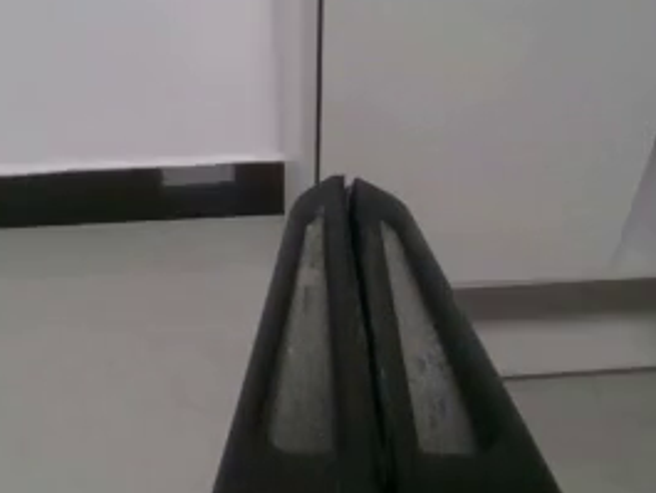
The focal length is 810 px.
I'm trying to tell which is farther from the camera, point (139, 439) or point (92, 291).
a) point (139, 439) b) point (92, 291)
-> b
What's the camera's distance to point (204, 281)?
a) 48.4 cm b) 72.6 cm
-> b
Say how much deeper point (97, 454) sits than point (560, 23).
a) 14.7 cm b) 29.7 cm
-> a
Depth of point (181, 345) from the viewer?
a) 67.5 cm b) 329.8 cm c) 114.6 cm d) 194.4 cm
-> a
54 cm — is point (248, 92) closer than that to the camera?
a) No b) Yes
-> a
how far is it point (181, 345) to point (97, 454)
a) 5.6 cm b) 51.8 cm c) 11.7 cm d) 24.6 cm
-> c
